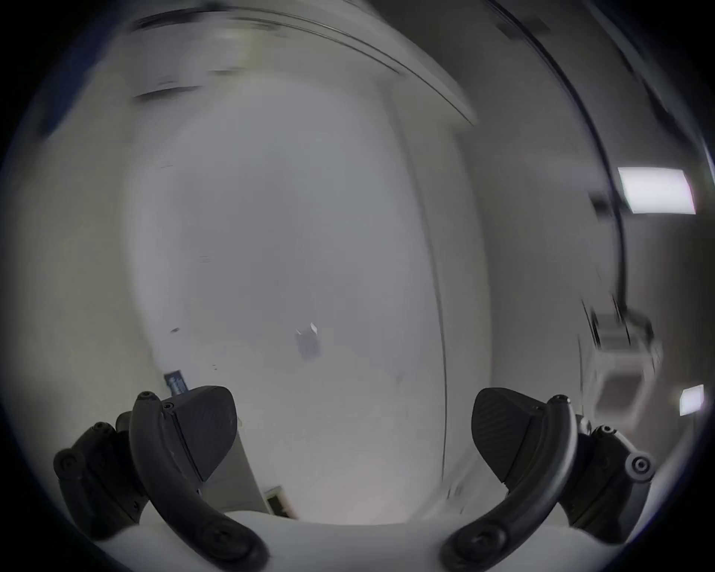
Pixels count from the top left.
Tell me the distance from the viewpoint to the spot at pixel (383, 268).
[A] 188 cm [B] 73 cm [C] 46 cm [D] 117 cm
[A]

Given the spot at pixel (400, 205) and the spot at pixel (468, 306), return the one closer to the camera.
[A] the spot at pixel (468, 306) [B] the spot at pixel (400, 205)
[B]

I need to know which of the spot at pixel (279, 143) and the spot at pixel (531, 274) is farther from the camera.
[A] the spot at pixel (279, 143) [B] the spot at pixel (531, 274)
[B]

